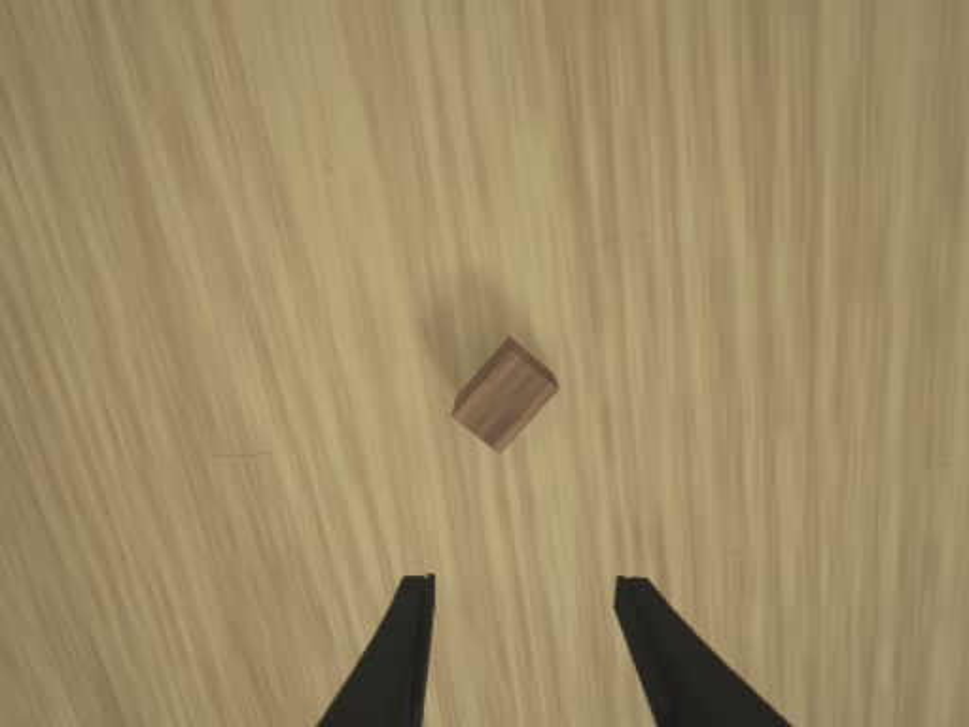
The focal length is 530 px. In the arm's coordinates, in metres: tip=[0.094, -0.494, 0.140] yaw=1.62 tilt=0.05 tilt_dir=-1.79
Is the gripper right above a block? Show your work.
Block: at (504, 396)
Where the gripper would land: (511, 403)
Gap right in the picture: about -0.002 m
Gap up in the picture: about 0.002 m
Picture right, in the arm's axes = (cos(yaw), sin(yaw)) = (cos(1.62), sin(1.62)) = (-0.049, 0.999)
Picture up, in the arm's axes = (-sin(yaw), cos(yaw)) = (-0.999, -0.049)
Move = gap right * picture right + gap up * picture up = -0.002 * (-0.049, 0.999) + 0.002 * (-0.999, -0.049) = (-0.002, -0.002) m
Target = tip + move = (0.094, -0.494) + (-0.002, -0.002) = (0.092, -0.496) m
Length of the move = sqrt((-0.002)^2 + (-0.002)^2) = 0.003 m
Lined up (within 0.02 m)? 0.003 < 0.02, so yes
